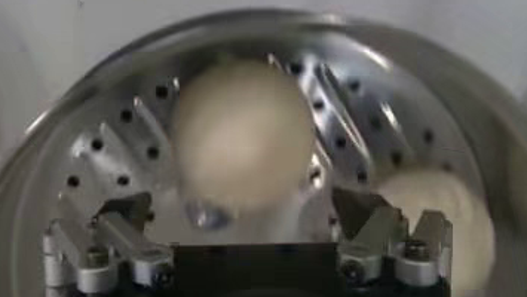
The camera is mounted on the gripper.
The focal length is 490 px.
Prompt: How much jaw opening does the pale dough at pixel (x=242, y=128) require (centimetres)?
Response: Roughly 6.8 centimetres.

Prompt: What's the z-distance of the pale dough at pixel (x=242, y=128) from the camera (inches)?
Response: Roughly 8.6 inches.

